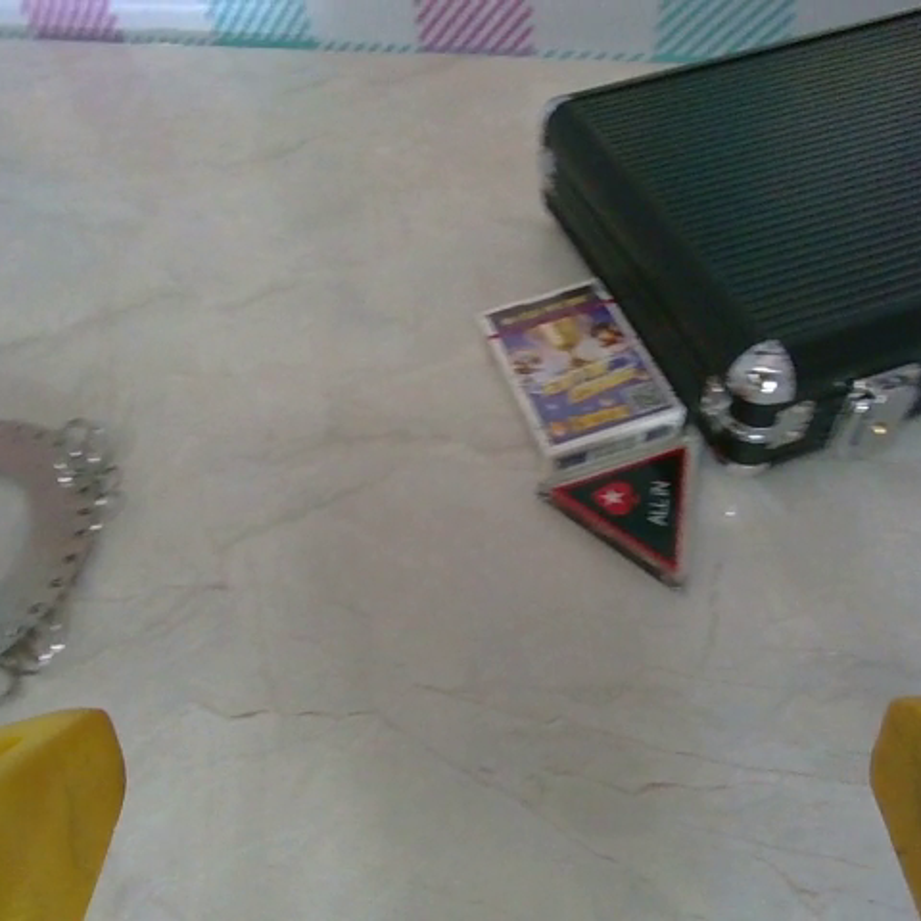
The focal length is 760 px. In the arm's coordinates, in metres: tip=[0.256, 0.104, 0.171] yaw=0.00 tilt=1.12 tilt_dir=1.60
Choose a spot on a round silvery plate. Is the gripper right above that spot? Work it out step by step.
Round silvery plate: pixel (62, 469)
Spot straight below the gripper: (530, 919)
Gap right in the picture ~ -0.202 m
Gap up in the picture ~ 0.176 m
Picture right, in the arm's axes = (cos(yaw), sin(yaw)) = (cos(0.00), sin(0.00)) = (1.000, 0.000)
Picture up, in the arm's axes = (-sin(yaw), cos(yaw)) = (0.000, 1.000)
Move = gap right * picture right + gap up * picture up = -0.202 * (1.000, 0.000) + 0.176 * (0.000, 1.000) = (-0.202, 0.176) m
Target = tip + move = (0.256, 0.104) + (-0.202, 0.176) = (0.054, 0.280) m
Distance to move = sqrt((-0.202)**2 + 0.176**2) = 0.268 m
Lined up (within 0.02 m)? 0.268 >= 0.02, so no
